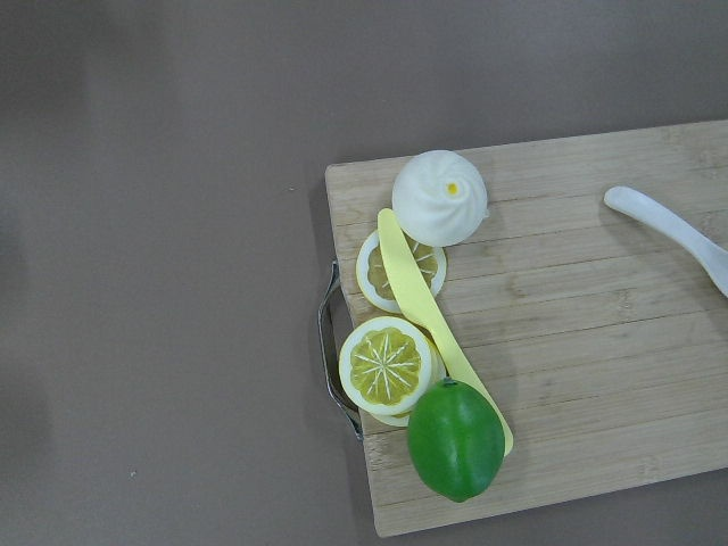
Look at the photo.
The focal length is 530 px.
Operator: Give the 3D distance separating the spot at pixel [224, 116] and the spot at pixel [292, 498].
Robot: roughly 10 inches
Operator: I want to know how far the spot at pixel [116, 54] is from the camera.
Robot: Looks like 14 inches.
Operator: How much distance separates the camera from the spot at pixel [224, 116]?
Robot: 14 inches or so.
